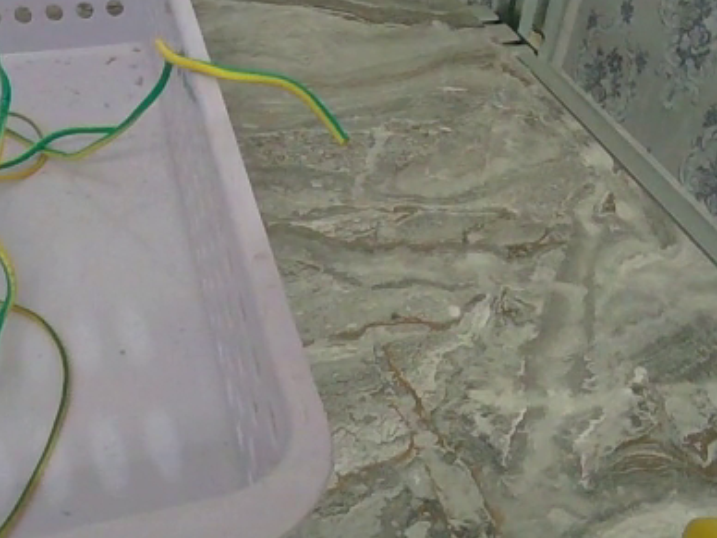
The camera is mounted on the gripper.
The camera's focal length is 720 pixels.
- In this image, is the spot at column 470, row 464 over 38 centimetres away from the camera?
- no
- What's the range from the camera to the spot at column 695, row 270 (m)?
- The camera is 0.281 metres from the spot at column 695, row 270.
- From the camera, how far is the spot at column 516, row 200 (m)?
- Estimated at 0.306 metres.
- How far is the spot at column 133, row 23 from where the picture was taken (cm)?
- Estimated at 35.2 centimetres.
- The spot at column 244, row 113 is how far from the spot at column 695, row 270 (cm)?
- Estimated: 20.5 centimetres.
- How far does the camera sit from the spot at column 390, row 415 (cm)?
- It's roughly 22.0 centimetres from the lens.
